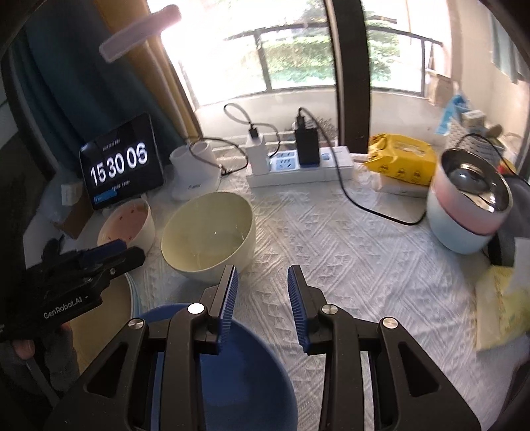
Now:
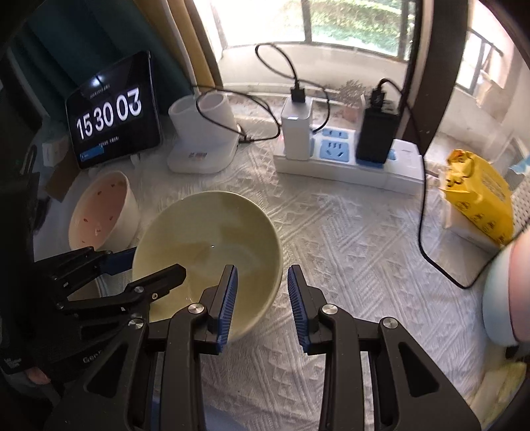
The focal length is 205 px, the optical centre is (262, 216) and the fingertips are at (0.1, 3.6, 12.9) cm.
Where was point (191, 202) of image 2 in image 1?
[192, 205]
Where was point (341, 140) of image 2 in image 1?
[289, 157]
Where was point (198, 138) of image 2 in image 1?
[193, 174]
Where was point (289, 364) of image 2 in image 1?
[278, 300]
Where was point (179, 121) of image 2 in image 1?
[178, 163]
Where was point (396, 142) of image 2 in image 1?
[331, 148]
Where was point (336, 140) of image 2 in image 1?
[286, 158]
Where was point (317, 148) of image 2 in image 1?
[273, 165]
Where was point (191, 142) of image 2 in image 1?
[188, 178]
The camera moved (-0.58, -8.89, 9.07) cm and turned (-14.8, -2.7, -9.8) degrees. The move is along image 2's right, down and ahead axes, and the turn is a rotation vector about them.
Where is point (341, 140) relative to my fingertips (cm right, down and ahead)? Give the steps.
Match in image 1: (289, 157)
Lens distortion: too large to triangulate
Estimated depth: about 22.4 cm
Right of the camera: about 9.6 cm
Down from the camera: about -9.3 cm
From the fingertips = (right, down, depth) - fingertips = (9.6, -9.3, 22.4) - (0.1, 3.6, 12.9) = (9.5, -12.9, 9.5) cm
Would closing now pinch that exact spot? no
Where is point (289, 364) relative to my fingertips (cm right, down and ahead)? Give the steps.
Match in image 1: (278, 300)
Lens distortion: too large to triangulate
Estimated depth: about 14.2 cm
Right of the camera: about 2.3 cm
Down from the camera: about 12.8 cm
From the fingertips = (right, down, depth) - fingertips = (2.3, 12.8, 14.2) - (0.1, 3.6, 12.9) = (2.2, 9.2, 1.3) cm
Would closing now pinch that exact spot? no
